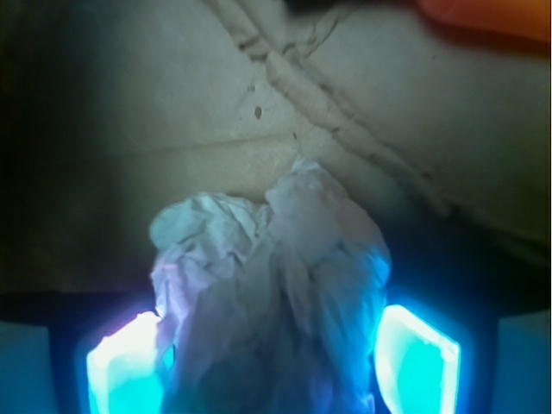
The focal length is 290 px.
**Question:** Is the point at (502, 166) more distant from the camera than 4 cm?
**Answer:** yes

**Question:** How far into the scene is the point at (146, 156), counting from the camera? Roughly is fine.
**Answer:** Roughly 10 cm from the viewpoint.

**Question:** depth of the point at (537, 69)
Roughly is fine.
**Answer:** Roughly 7 cm from the viewpoint.

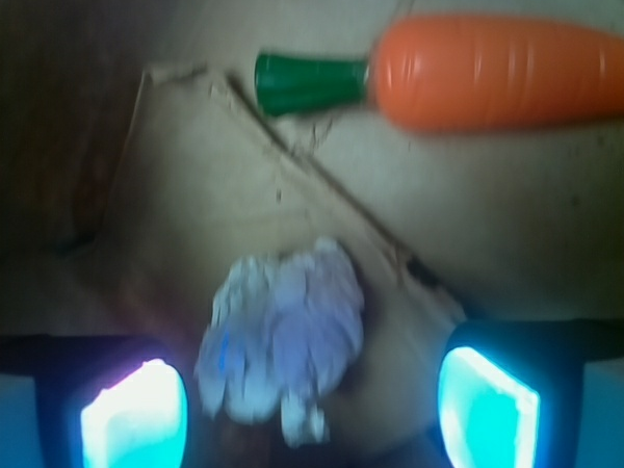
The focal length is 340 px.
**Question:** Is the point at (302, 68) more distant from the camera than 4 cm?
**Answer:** yes

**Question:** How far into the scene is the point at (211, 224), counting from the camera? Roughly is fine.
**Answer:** Roughly 14 cm from the viewpoint.

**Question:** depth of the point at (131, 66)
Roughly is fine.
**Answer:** Roughly 13 cm from the viewpoint.

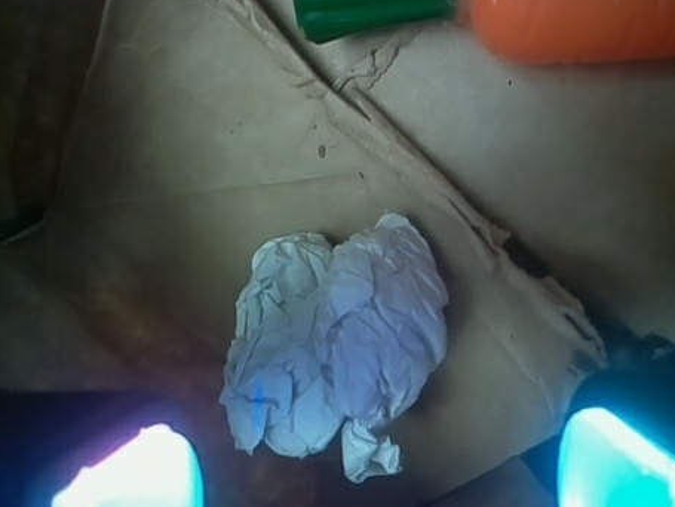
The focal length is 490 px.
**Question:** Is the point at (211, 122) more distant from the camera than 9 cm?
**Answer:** yes

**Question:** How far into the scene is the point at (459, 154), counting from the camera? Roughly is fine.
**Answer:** Roughly 12 cm from the viewpoint.

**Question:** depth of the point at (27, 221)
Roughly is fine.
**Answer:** Roughly 15 cm from the viewpoint.

